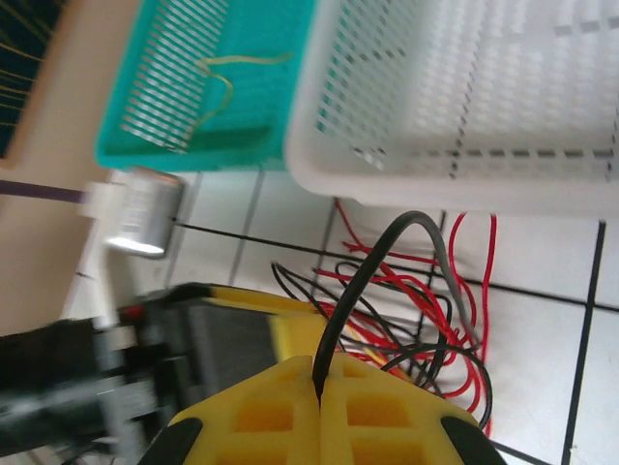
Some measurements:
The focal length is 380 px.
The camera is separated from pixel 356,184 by 222mm.
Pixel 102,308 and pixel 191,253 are 274mm apart.
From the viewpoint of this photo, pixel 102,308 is 170mm away.
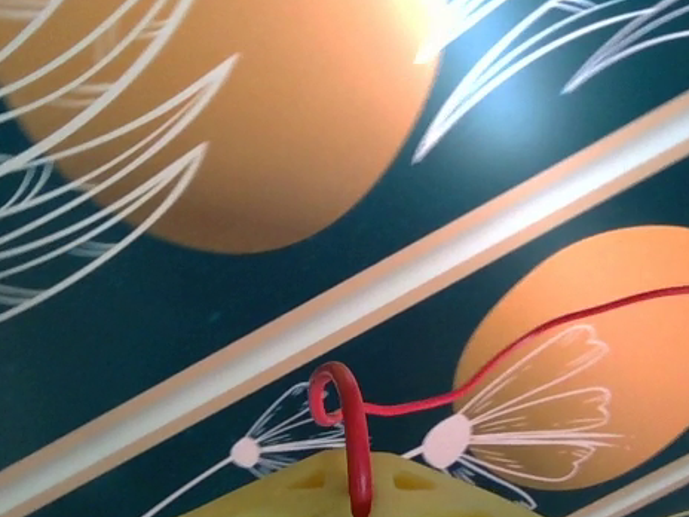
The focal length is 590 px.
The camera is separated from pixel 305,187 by 344mm.
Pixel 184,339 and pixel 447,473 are 253mm apart.
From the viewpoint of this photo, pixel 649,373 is 480mm away.
